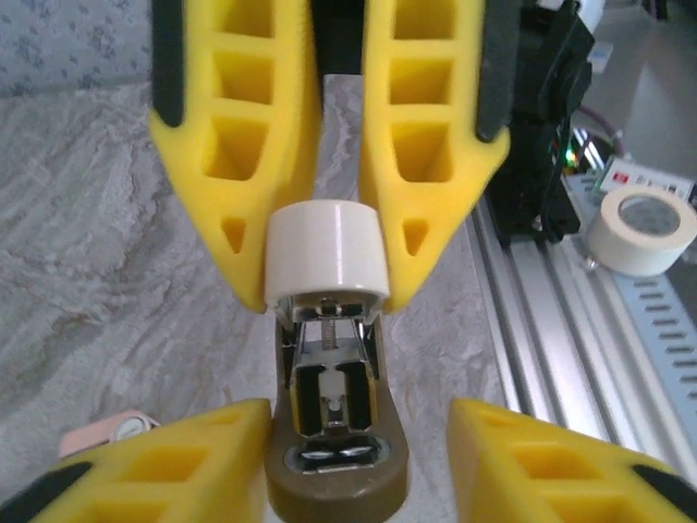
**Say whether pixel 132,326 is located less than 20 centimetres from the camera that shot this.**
no

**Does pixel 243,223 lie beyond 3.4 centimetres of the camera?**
yes

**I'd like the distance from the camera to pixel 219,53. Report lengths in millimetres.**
Depth: 72 millimetres.

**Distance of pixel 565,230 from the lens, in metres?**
Looks like 0.360 metres.

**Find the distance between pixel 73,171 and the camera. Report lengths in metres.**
Its depth is about 0.502 metres.

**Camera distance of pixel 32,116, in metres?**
Maybe 0.589 metres.

